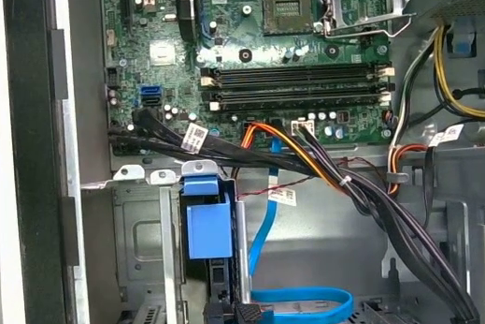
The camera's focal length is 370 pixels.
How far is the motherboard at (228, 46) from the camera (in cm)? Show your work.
True size: about 24.4 cm
Opposite edges: (106, 46), (388, 46)
Size in the image = 388 - 106 = 282 px
Depth = focal length * true size / size in the image = 370 * 24.4 / 282 = 32.0 cm
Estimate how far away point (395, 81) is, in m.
0.328
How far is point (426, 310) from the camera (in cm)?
29.2
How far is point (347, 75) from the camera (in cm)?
31.4
